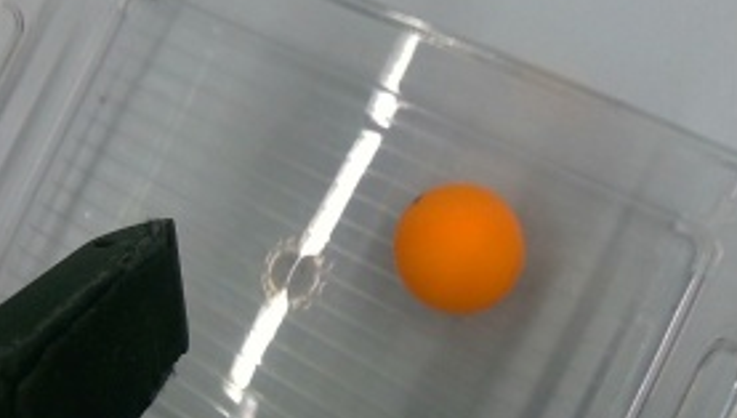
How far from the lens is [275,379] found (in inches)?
8.72

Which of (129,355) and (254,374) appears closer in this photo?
(129,355)

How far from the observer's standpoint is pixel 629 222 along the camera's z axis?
192 mm

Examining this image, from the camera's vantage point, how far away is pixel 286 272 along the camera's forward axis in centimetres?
22.4

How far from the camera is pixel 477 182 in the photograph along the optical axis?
20.7cm

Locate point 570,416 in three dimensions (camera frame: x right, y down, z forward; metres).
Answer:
(0.069, 0.070, 0.190)

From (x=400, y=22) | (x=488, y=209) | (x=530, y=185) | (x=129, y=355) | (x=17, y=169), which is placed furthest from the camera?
(x=17, y=169)

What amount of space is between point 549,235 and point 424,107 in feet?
0.217

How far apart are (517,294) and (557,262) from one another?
0.018m

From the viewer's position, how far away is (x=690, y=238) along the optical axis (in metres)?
0.186

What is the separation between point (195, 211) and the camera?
23.8 centimetres

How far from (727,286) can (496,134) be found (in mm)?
93

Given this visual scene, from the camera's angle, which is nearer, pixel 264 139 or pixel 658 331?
pixel 658 331

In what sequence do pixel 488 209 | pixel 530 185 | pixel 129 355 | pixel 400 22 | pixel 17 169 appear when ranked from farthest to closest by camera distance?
pixel 17 169 > pixel 400 22 > pixel 530 185 > pixel 488 209 > pixel 129 355

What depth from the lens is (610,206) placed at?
0.194 m

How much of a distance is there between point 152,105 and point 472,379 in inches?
6.70

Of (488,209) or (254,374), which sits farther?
(254,374)

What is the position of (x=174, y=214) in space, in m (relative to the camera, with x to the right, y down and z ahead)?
(-0.078, 0.002, 0.241)

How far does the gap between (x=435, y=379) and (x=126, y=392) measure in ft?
0.476

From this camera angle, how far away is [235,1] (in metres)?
0.245

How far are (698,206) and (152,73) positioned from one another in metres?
0.220

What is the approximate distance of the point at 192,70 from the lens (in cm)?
24.6

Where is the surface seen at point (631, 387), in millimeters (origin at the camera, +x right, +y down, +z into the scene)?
(88, 60, 186)
